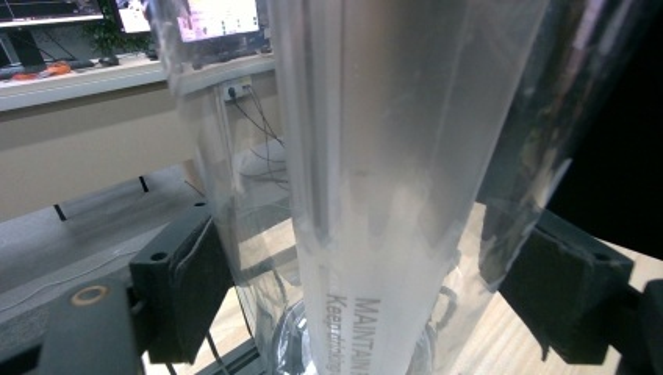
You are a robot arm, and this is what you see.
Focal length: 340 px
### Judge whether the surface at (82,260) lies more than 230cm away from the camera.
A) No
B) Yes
A

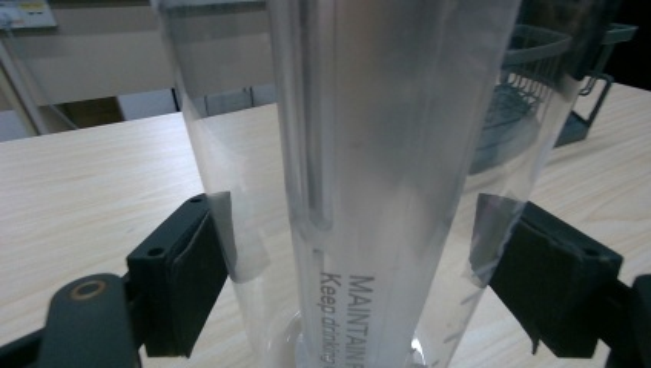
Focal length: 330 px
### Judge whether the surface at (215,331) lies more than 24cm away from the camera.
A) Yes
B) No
B

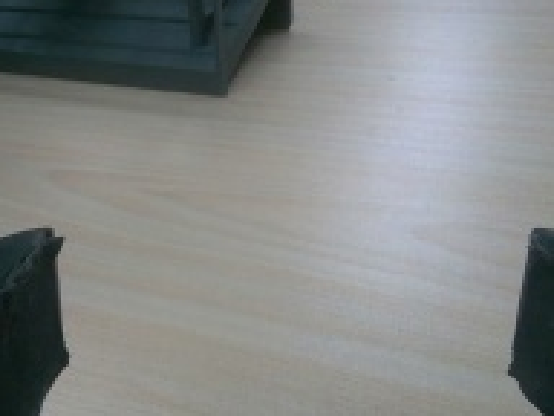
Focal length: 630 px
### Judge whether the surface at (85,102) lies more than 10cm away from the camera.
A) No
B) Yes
B

